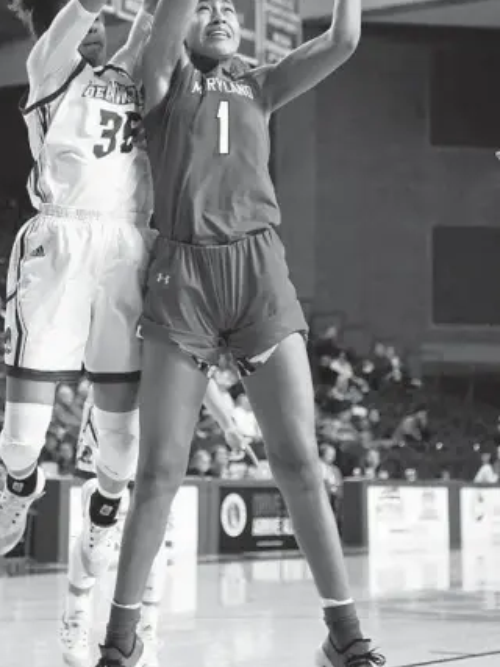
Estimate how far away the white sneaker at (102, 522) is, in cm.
482.4
